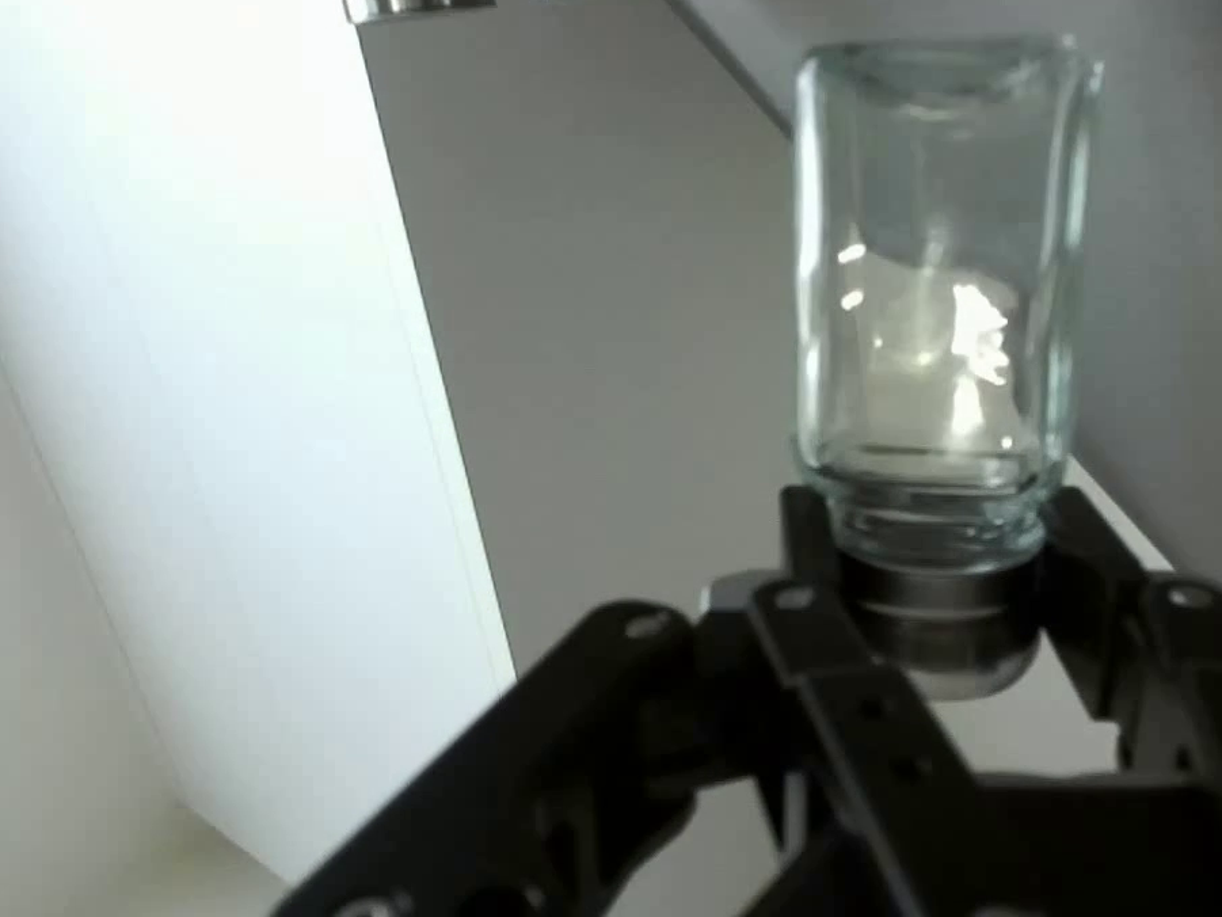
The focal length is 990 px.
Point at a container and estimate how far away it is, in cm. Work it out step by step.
Pixel: (948, 265)
Endpoints: (796, 358), (1071, 372)
Apparent span = sqrt((1071 - 796)**2 + (372 - 358)**2) = 275 px
Physical span ~ 4.1 cm
Distance = focal length * physical span / apparent span = 990 * 4.1 / 275 = 14.8 cm
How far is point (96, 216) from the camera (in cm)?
59.3
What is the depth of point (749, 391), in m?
0.615
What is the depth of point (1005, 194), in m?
0.140
